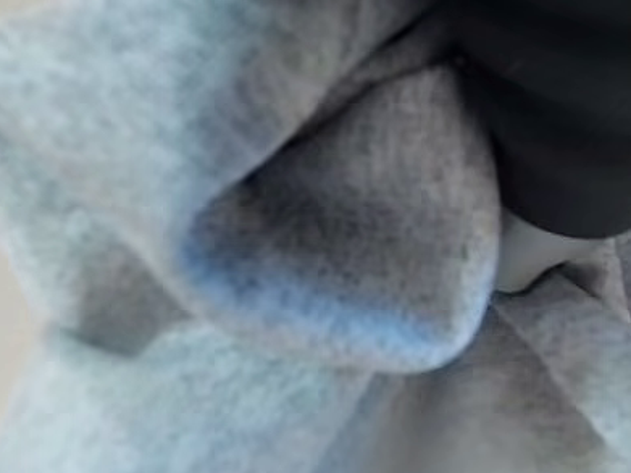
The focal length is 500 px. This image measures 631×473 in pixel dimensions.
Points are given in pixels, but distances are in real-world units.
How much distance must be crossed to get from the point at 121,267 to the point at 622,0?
7.0 centimetres

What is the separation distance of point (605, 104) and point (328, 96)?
0.036 metres

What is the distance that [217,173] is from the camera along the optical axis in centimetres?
6.4

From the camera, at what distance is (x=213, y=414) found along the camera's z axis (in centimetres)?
8.5

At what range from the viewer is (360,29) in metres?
0.065

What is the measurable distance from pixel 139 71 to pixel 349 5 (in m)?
0.027

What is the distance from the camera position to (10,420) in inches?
3.51

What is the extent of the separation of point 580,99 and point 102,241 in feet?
0.212

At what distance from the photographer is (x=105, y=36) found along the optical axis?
0.197ft

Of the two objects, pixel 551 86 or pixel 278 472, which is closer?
pixel 551 86

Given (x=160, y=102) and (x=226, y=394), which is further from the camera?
(x=226, y=394)

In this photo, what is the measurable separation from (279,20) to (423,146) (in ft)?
0.085

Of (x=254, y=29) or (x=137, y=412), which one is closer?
(x=254, y=29)

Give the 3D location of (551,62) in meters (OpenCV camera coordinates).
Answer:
(0.029, -0.021, 0.060)

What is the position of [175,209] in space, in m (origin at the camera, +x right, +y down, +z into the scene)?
(-0.017, -0.003, 0.061)

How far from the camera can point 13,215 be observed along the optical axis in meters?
0.070

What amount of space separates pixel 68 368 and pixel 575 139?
0.085 meters

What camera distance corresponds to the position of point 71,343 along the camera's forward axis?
3.38 inches

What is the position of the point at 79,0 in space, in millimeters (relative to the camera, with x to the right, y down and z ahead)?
(-28, -28, 60)

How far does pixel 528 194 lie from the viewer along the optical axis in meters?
0.070

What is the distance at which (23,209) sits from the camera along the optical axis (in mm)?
69
